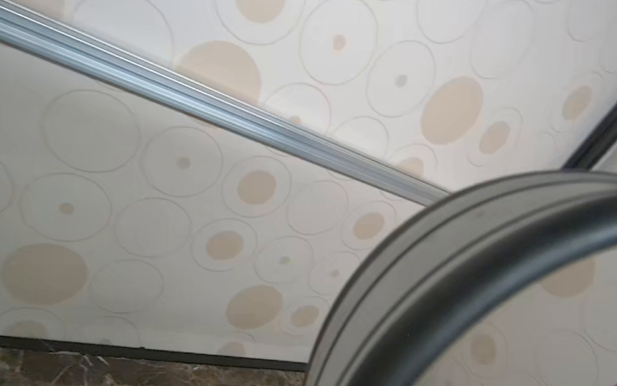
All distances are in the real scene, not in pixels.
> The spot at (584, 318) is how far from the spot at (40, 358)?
86.5 centimetres
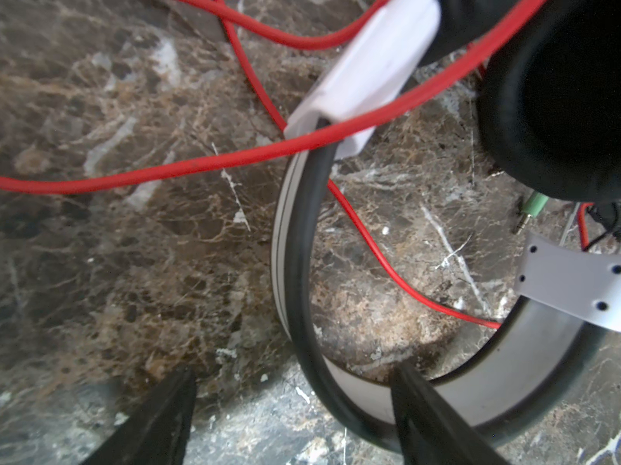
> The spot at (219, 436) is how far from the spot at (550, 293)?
16.8 centimetres
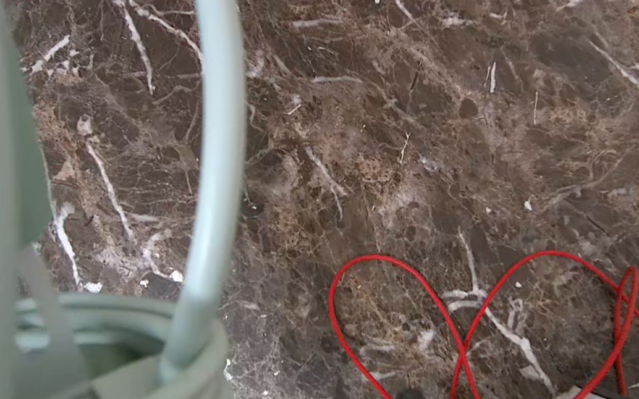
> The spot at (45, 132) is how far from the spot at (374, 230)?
26.9 centimetres
